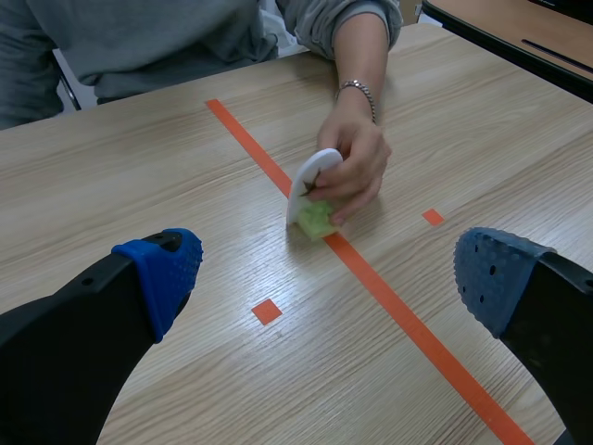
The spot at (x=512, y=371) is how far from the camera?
Approx. 30.3 centimetres
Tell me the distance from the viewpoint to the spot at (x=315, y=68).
Approx. 57.5 centimetres
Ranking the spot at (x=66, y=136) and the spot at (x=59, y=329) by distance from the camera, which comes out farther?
The spot at (x=66, y=136)
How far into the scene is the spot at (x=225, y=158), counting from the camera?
Approx. 44.0 centimetres
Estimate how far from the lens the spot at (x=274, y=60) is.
Approx. 58.1 centimetres
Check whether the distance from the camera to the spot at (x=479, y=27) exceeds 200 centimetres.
No
